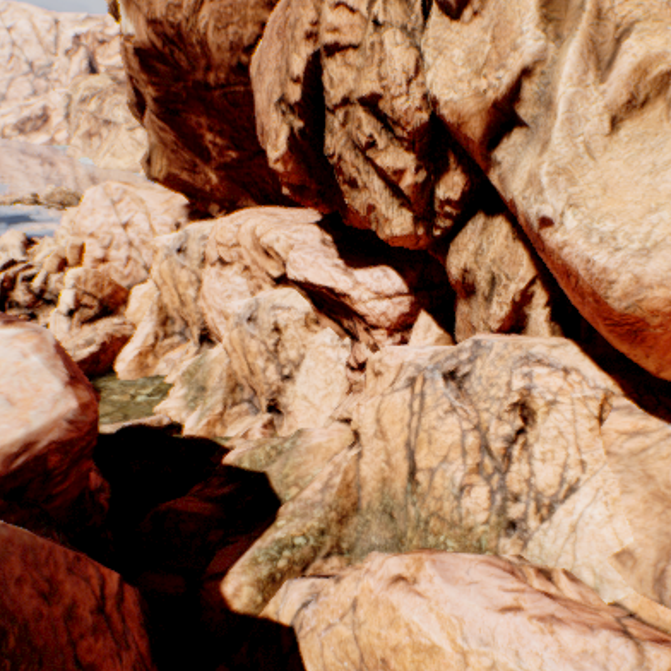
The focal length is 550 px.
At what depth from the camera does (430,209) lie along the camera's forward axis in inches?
694

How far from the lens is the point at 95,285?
39284 millimetres

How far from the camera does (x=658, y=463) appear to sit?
37.9 feet

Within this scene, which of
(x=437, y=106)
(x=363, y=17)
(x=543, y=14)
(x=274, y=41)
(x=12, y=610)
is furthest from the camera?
(x=274, y=41)

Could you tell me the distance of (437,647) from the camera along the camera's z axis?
9.64 metres

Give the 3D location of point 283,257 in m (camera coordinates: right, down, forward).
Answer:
(-2.27, -3.39, 26.39)

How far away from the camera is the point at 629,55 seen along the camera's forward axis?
11.6m

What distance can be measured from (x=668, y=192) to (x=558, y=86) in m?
3.23

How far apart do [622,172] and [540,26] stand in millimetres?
4029

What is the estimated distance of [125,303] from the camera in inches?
1608

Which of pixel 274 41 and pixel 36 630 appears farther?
pixel 274 41

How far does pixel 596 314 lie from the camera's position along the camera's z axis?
11682 mm

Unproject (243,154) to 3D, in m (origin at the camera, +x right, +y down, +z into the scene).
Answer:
(-4.81, -9.58, 32.26)

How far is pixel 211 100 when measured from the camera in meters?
29.6

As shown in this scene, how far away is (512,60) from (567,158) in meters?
3.17

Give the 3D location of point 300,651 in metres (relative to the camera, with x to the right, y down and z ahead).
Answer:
(-0.79, 7.20, 11.69)

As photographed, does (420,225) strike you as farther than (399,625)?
Yes

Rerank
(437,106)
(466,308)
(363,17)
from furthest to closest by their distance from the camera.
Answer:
(466,308)
(363,17)
(437,106)

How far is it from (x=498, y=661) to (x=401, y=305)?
15.1 meters

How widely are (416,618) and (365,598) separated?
148cm

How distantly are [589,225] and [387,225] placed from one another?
8.15 metres

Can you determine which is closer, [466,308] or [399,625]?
[399,625]

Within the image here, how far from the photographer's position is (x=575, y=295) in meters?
12.0
